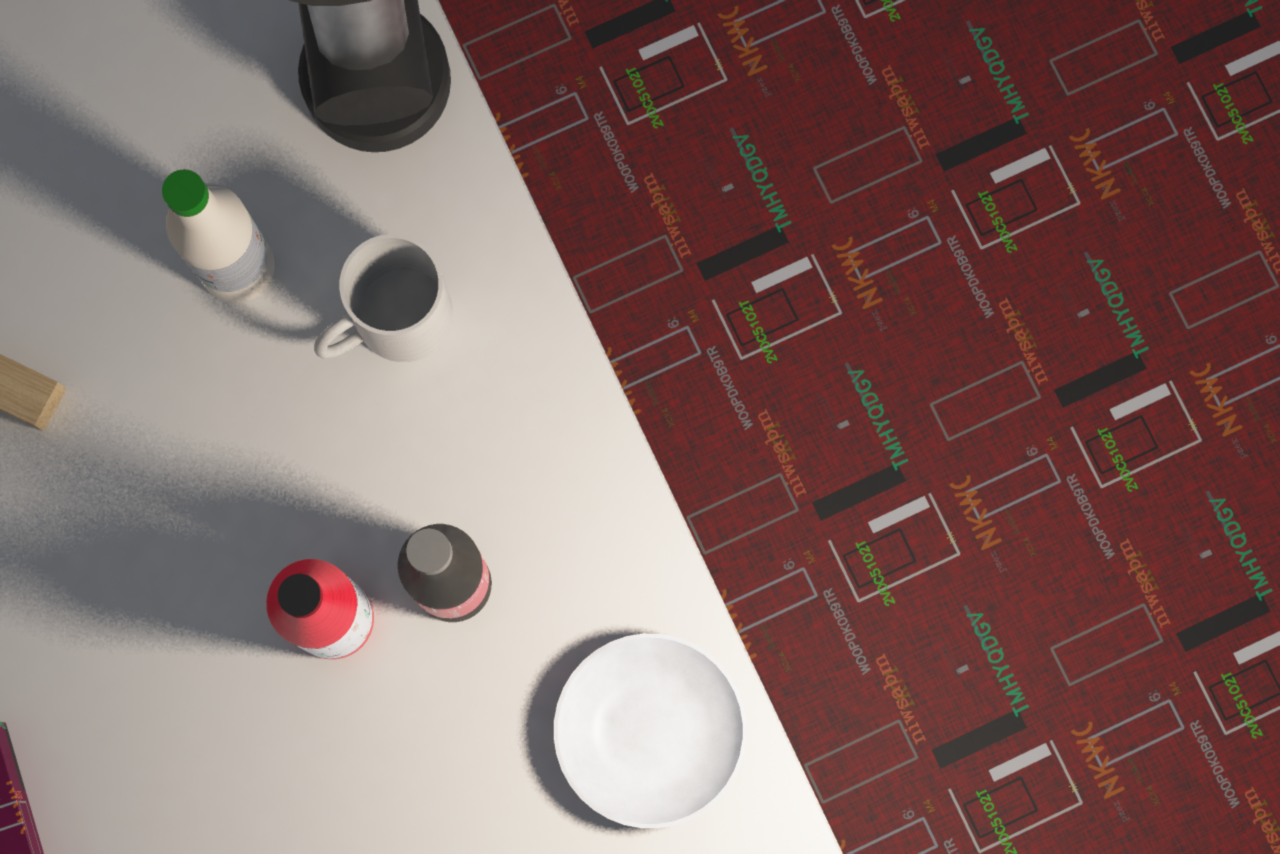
Measured side to side, is the bowl at x=650, y=730 larger than 0.19 metres? Return a boolean.
Answer: False
what depth is the bowl at x=650, y=730 at
(in metres) Just the number.
Answer: 1.84
